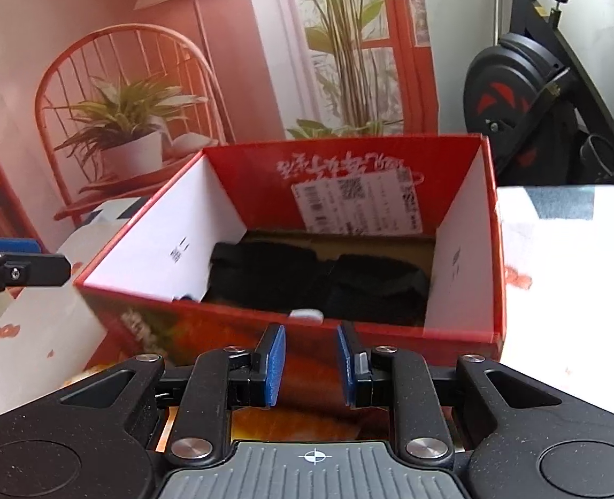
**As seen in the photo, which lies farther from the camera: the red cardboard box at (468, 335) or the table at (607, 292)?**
the table

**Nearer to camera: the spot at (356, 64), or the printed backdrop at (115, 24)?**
the printed backdrop at (115, 24)

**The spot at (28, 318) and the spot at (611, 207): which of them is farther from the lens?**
the spot at (28, 318)

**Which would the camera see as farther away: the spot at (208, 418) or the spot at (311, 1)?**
the spot at (311, 1)

